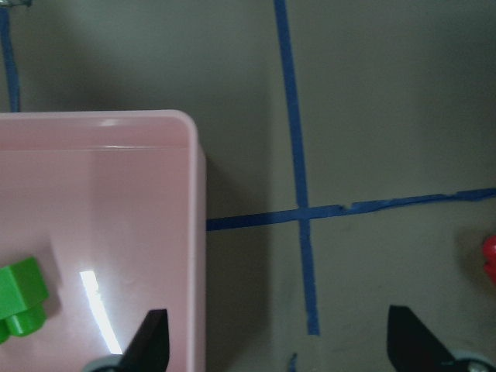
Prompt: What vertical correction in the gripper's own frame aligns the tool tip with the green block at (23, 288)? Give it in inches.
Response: Down: 1.4 in

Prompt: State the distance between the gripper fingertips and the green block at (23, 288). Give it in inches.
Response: Approximately 8.9 in

